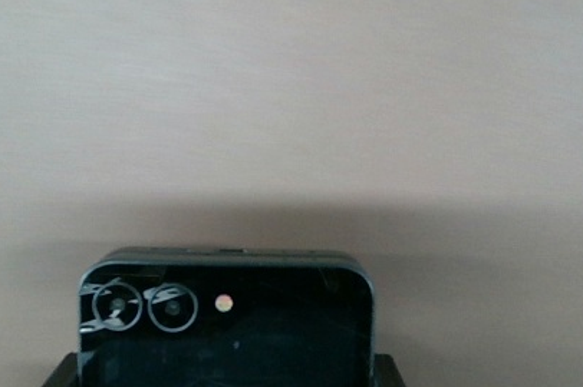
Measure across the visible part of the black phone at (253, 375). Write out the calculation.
Real span: about 6.8 cm
Opposite edges: (81, 375), (371, 375)
Span in pixels = 371 - 81 = 290 px
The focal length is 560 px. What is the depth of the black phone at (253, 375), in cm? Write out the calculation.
Depth = focal length * real span / span in pixels = 560 * 6.8 / 290 = 13.1 cm
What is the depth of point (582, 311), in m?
0.187
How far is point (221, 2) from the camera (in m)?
0.175
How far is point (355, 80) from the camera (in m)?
0.179
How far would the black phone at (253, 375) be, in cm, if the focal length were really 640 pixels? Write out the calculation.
Depth = focal length * real span / span in pixels = 640 * 6.8 / 290 = 15.0 cm
